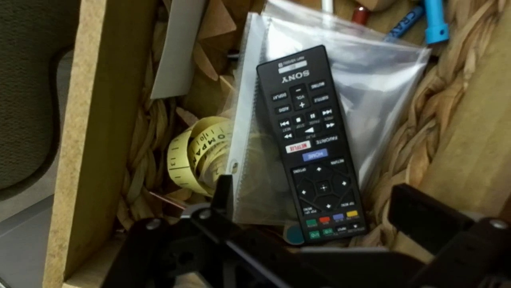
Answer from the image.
Query: What does the black Sony remote measure lengthwise? Answer in cm. A rough figure will do. Return JSON.
Result: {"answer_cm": 12}
Query: To grasp the black Sony remote, what opening width is needed? Answer in cm. A rough figure will do. Return JSON.
Result: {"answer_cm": 4}
Query: I'd like the distance from the camera to the black Sony remote. Answer in cm. A rough figure will do. Return JSON.
Result: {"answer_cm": 19}
